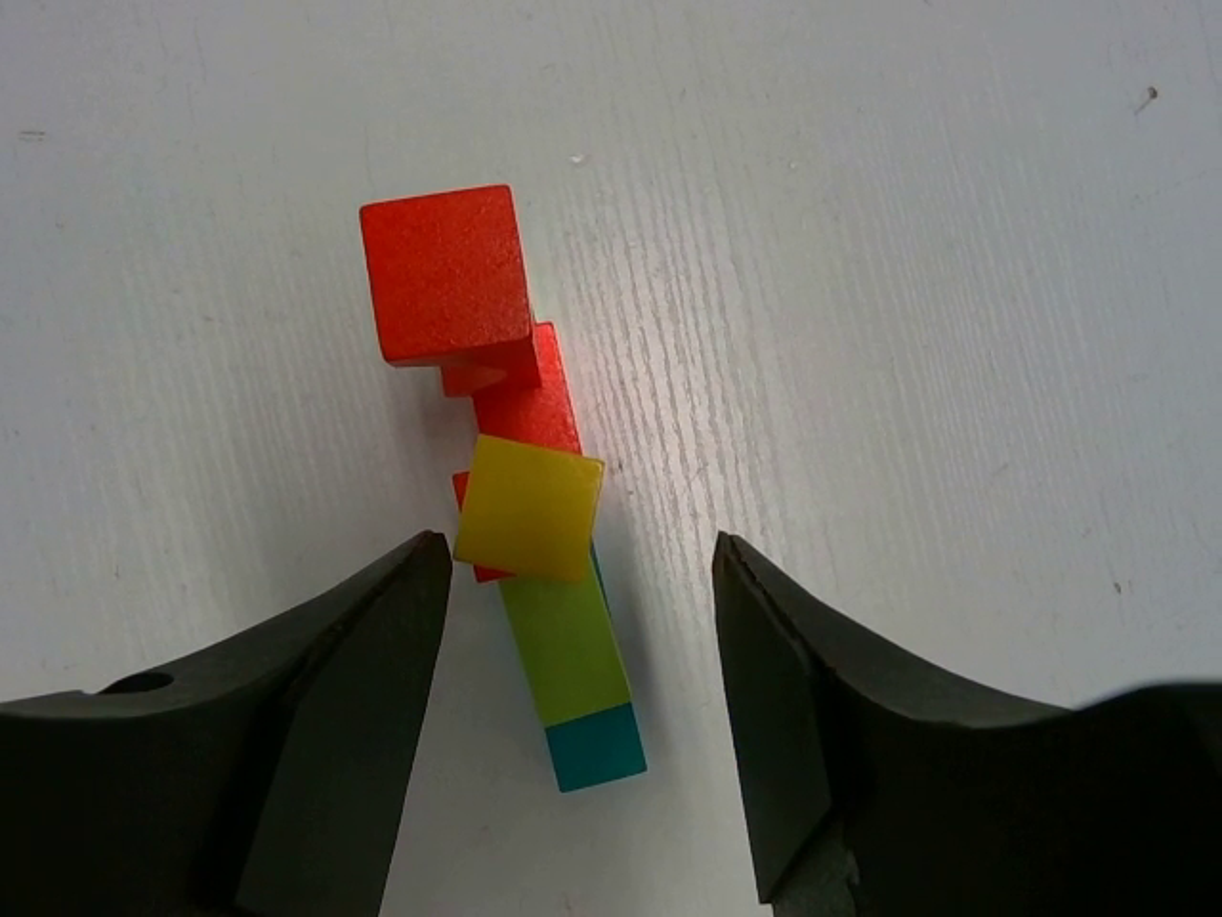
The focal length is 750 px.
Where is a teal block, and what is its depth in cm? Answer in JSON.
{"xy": [596, 749], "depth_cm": 20.5}
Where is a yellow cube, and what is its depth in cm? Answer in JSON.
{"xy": [531, 495], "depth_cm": 14.3}
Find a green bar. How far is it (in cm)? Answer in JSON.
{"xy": [558, 619], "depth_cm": 19.1}
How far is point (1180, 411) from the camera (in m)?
0.23
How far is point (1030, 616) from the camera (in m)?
0.23
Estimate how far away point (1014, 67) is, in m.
0.23
